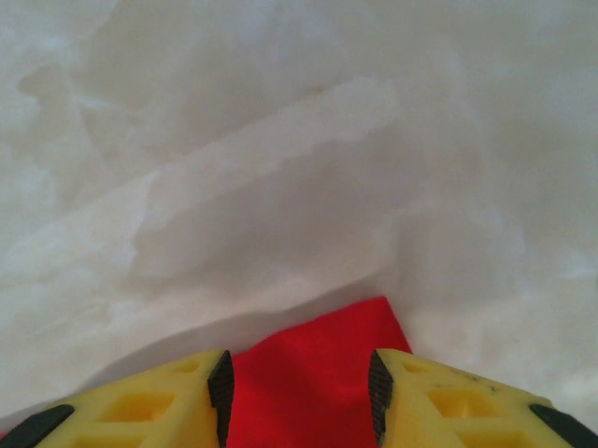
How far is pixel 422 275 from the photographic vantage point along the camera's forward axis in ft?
0.34

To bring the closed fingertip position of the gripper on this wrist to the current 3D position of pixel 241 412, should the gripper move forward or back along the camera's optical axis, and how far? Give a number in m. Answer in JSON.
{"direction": "forward", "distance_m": 0.020}

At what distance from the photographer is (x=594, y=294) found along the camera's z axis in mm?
102

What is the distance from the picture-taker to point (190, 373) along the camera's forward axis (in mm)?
76

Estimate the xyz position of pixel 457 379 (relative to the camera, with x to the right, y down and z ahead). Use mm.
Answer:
(31, 30, 72)

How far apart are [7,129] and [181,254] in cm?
6.5

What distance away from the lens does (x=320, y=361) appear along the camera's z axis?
11.0 cm

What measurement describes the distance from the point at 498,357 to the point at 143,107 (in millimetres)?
126

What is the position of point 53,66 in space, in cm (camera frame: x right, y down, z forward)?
(-7.2, -4.7, 10.6)

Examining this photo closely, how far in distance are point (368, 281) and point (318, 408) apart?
42mm

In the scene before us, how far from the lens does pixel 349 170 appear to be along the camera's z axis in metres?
0.10

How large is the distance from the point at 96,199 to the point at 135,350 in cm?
4.9

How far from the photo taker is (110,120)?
0.11 m

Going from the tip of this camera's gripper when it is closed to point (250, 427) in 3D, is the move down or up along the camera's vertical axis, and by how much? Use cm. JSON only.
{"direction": "down", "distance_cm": 2.7}

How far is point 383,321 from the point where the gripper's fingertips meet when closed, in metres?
0.03

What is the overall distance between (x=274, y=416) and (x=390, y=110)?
0.10m

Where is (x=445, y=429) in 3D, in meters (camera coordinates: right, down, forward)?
(0.023, 0.031, 0.057)

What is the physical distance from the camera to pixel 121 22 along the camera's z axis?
0.10 m

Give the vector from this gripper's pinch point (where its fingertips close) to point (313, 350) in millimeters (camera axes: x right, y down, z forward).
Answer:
(4, 1, 16)

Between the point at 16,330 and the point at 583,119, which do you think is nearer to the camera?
the point at 583,119

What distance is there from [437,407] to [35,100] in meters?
0.13

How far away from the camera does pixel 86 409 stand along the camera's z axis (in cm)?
6.3

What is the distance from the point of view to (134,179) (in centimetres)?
10.8

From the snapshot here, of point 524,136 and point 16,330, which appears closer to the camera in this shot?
point 524,136
